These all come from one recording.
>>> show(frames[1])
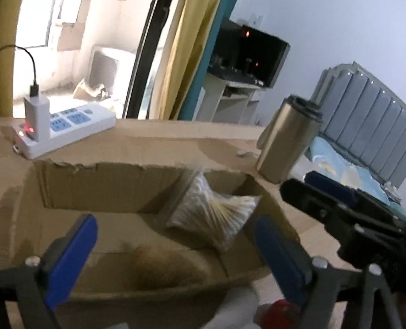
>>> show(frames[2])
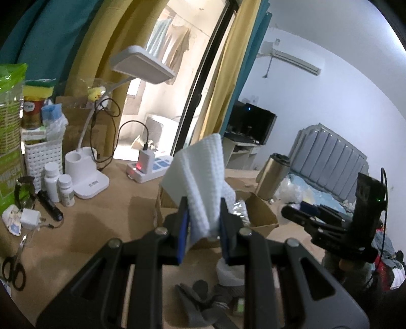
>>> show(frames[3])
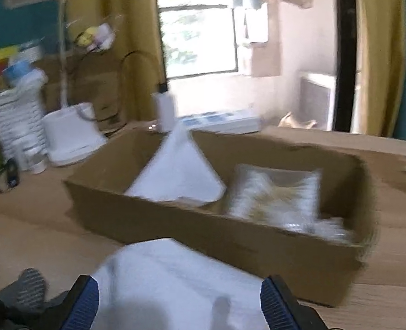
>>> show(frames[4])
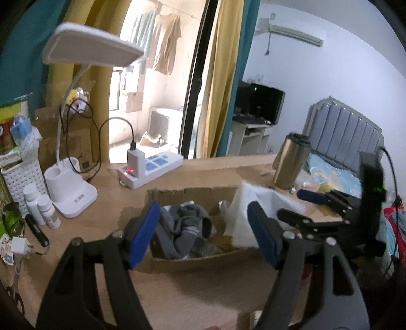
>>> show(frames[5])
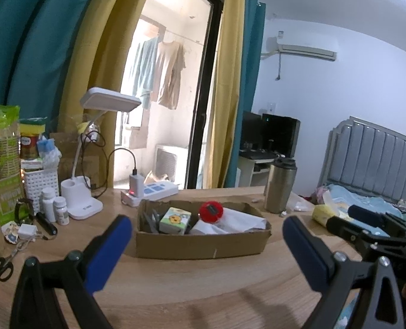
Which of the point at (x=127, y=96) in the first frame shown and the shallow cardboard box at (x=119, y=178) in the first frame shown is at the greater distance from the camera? The point at (x=127, y=96) in the first frame shown.
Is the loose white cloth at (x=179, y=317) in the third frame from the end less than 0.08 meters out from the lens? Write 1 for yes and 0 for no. 0
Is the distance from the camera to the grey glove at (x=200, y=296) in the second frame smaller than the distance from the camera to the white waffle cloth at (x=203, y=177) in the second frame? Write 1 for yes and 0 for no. 0
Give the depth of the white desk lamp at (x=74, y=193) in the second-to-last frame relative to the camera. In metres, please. 0.240 meters.
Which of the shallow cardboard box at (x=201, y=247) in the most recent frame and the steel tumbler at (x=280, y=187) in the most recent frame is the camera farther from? The steel tumbler.
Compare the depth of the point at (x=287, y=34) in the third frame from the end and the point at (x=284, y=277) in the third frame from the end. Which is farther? The point at (x=287, y=34) in the third frame from the end.
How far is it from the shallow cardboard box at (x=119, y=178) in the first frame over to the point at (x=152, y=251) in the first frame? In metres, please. 0.081 meters.
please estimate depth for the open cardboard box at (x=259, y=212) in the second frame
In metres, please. 0.377 meters.
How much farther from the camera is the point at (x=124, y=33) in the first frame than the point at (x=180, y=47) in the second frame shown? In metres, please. 0.728 meters.
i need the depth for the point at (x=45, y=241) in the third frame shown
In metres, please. 0.261 meters.
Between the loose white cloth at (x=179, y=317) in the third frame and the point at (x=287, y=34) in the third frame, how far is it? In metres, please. 2.597 meters.
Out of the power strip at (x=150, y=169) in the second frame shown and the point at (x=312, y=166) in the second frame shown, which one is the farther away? The point at (x=312, y=166) in the second frame shown.
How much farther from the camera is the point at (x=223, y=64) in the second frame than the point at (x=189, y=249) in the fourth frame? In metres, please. 0.725 meters.
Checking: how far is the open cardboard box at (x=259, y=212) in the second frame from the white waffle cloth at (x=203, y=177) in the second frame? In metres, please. 0.319 meters.
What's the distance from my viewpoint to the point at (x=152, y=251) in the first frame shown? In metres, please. 0.186 meters.
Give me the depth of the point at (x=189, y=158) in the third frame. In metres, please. 0.288 meters.
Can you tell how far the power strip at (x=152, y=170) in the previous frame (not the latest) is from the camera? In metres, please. 0.369 meters.
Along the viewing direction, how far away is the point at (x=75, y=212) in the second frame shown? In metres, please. 0.220 meters.
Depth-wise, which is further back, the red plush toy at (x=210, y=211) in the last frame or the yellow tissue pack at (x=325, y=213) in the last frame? The yellow tissue pack.
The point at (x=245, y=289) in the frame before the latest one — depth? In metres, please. 0.171 meters.
